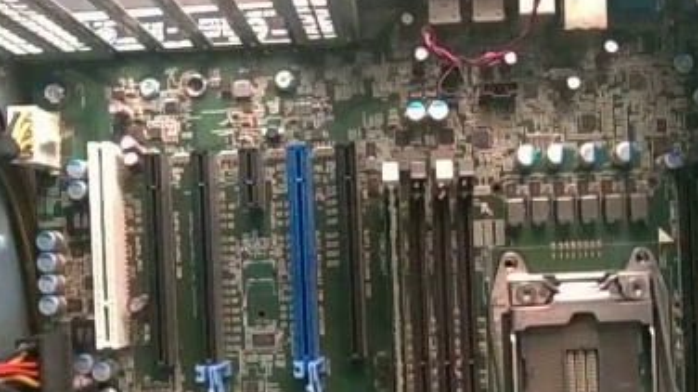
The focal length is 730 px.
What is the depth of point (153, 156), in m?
0.309
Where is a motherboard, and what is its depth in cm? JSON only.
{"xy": [374, 288], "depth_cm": 31.7}
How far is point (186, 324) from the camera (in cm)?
31.7
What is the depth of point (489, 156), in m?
0.316
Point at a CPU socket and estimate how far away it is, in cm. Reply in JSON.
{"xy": [583, 339], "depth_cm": 31.2}
